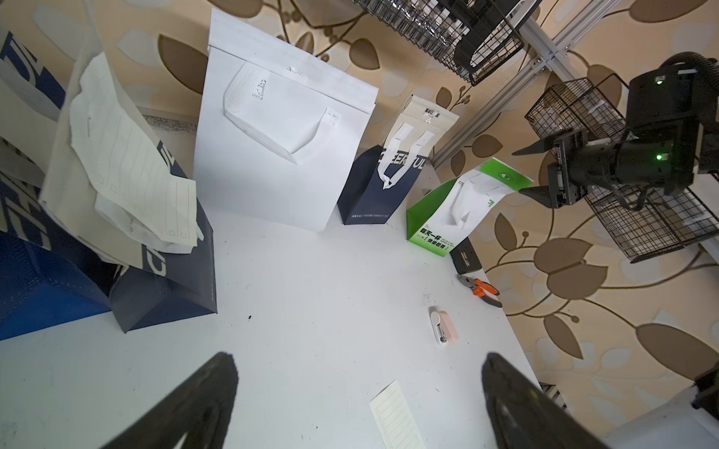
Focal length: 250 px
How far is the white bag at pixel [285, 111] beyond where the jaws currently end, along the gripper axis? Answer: 32.9 cm
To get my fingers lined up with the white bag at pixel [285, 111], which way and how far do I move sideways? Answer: 10.4 cm left
